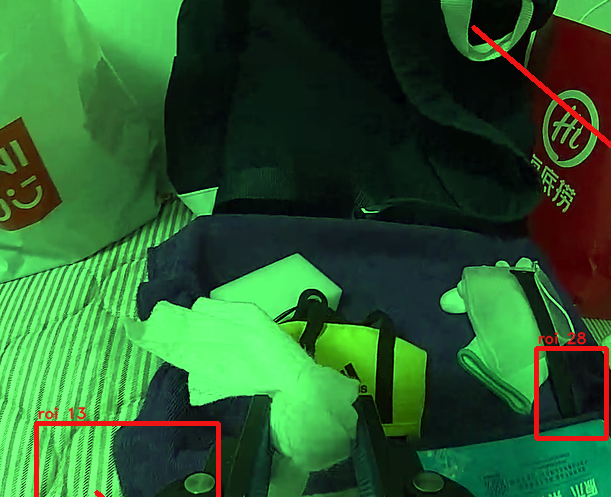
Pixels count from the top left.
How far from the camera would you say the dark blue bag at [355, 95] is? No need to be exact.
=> approx. 0.37 metres
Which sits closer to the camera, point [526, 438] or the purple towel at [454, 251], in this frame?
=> point [526, 438]
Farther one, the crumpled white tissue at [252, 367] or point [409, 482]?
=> the crumpled white tissue at [252, 367]
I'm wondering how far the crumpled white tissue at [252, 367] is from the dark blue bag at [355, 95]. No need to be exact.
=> approx. 0.32 metres
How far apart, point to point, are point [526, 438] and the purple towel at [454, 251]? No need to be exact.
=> approx. 0.21 metres
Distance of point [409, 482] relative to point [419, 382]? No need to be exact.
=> approx. 0.16 metres
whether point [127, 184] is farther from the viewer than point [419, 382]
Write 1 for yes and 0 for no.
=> 1
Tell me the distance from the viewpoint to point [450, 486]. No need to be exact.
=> approx. 0.07 metres
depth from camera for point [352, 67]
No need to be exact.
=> approx. 0.35 metres
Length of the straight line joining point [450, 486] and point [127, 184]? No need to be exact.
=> approx. 0.34 metres
